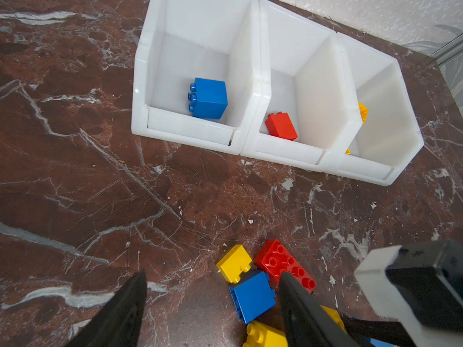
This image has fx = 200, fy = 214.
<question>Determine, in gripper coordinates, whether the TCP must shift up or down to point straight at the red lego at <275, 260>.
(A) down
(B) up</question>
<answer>A</answer>
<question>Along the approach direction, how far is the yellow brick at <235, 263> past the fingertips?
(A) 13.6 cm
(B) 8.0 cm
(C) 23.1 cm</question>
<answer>B</answer>
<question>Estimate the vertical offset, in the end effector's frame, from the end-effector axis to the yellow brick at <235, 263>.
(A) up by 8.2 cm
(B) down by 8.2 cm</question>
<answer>B</answer>
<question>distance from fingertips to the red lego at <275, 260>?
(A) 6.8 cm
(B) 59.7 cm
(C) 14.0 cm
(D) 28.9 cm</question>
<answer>C</answer>
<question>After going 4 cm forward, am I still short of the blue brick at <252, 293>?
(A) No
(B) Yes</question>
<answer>B</answer>
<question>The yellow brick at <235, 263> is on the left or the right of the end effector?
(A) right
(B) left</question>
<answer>A</answer>
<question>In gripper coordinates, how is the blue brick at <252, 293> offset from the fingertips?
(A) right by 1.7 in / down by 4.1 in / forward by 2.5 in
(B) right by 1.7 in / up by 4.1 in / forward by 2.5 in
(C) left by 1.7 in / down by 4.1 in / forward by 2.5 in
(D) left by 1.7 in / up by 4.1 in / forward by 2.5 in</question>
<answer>A</answer>
